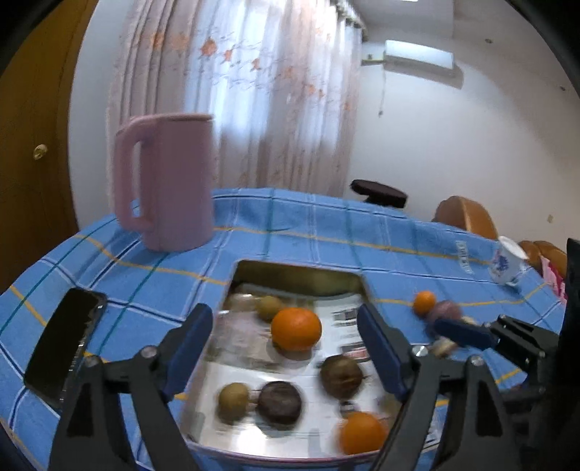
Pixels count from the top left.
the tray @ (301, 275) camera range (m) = 0.257
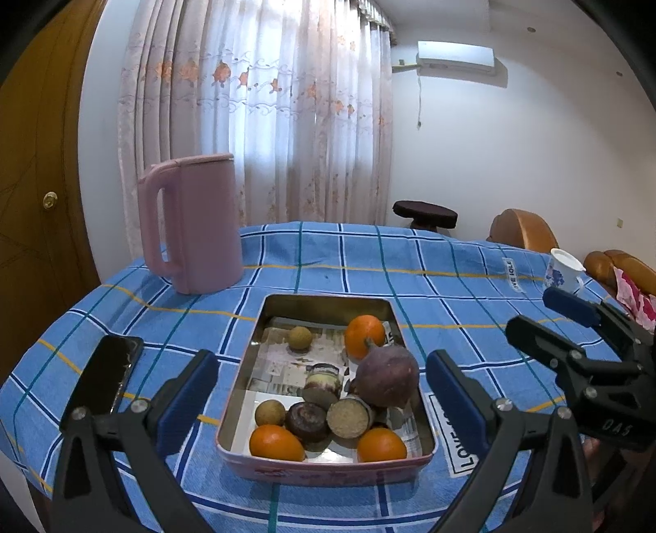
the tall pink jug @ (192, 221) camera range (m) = 0.325
